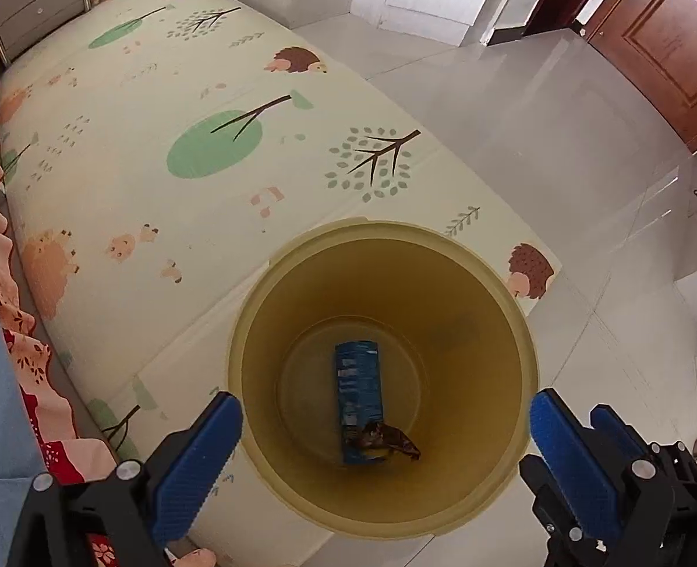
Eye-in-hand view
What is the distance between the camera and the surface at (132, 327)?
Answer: About 51.4 cm.
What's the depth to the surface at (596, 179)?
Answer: 83.7 cm.
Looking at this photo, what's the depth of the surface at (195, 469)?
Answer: Estimated at 8.2 cm.
